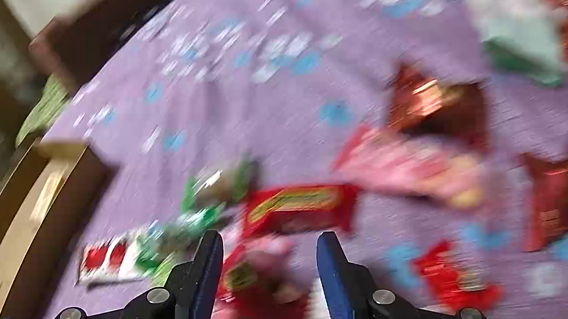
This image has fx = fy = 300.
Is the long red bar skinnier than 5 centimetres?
Yes

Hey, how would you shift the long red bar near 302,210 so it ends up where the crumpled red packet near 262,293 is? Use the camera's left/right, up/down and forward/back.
2.0 centimetres left / 3.1 centimetres down / 3.4 centimetres back

